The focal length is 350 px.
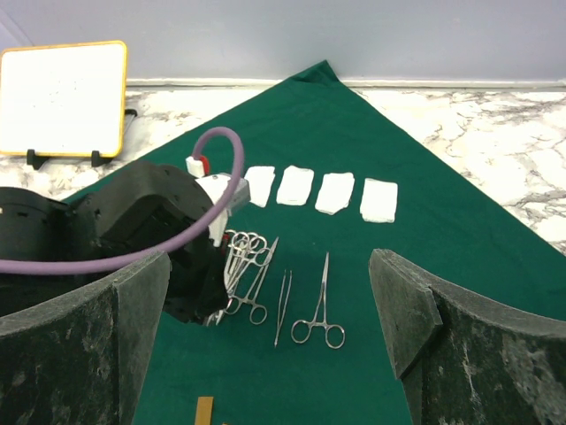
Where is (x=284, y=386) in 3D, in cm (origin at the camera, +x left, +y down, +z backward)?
(0.0, 19.9, -40.1)

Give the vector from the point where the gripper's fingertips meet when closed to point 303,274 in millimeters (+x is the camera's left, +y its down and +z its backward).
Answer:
(-33, 62, -323)

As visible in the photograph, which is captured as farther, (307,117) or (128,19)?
(128,19)

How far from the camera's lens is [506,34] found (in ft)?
1.804

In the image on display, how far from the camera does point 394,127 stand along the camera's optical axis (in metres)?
0.587

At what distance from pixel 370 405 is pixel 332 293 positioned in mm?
133

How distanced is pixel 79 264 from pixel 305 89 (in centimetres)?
55.4

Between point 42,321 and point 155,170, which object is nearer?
point 42,321

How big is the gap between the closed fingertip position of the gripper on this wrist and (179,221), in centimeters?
11.6

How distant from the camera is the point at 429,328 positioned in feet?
0.300

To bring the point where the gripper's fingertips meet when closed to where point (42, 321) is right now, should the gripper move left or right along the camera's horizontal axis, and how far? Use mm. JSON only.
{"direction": "left", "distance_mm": 46}

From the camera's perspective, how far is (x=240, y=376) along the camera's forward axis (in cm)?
41.4

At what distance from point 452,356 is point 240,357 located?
1.268 ft

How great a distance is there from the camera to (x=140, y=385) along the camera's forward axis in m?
0.117

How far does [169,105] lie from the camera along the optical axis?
725mm

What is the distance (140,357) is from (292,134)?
0.537m

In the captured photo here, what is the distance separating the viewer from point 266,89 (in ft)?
2.290

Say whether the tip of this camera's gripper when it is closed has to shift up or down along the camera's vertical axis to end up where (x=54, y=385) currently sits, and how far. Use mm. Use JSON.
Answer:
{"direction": "down", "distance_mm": 18}

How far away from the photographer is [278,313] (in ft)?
1.471

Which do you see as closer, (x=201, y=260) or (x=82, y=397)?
(x=82, y=397)

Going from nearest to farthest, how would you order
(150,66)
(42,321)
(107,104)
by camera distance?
1. (42,321)
2. (107,104)
3. (150,66)

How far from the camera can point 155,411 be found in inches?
16.12

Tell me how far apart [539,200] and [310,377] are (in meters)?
0.386

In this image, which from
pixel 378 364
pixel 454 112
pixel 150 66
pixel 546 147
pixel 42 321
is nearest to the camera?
pixel 42 321

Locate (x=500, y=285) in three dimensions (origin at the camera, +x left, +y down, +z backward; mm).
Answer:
(-262, 87, -419)

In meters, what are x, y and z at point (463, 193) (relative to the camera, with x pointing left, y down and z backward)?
(-0.257, -0.030, -0.496)

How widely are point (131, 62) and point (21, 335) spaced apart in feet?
2.765
